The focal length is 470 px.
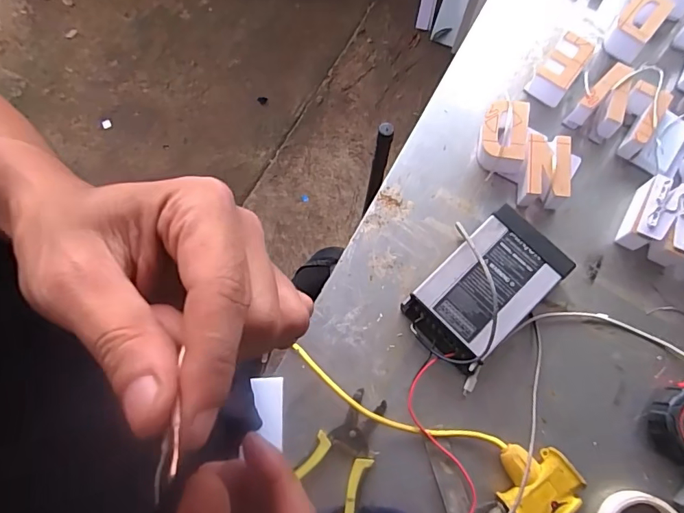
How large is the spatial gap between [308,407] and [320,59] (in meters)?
1.397

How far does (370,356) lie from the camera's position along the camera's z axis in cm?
56.5

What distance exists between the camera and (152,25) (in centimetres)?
175.8

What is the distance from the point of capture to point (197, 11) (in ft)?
5.613

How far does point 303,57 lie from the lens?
1.651 metres

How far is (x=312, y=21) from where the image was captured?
1679 mm

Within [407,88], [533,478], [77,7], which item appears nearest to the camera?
[533,478]

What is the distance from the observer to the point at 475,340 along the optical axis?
514mm

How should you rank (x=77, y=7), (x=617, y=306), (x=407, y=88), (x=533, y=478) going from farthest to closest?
(x=77, y=7) → (x=407, y=88) → (x=617, y=306) → (x=533, y=478)

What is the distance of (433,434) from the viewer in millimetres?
526

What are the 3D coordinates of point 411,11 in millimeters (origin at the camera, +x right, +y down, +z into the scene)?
(241, -847, 1608)

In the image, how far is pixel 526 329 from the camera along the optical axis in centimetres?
56.2

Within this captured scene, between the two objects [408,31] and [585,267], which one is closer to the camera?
[585,267]

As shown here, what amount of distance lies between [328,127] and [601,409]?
4.051 ft

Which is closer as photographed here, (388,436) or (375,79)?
(388,436)

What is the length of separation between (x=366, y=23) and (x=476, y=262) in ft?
4.595

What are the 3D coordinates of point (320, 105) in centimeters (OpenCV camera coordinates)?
(-7.0, -50.3, 156.6)

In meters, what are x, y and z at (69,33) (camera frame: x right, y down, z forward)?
(-1.007, -0.826, 1.801)

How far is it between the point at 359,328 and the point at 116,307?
17.25 inches

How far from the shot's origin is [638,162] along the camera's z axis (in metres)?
0.595

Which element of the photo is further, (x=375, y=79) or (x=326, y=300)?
(x=375, y=79)

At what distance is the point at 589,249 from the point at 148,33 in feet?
5.818

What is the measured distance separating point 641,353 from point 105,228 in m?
0.598
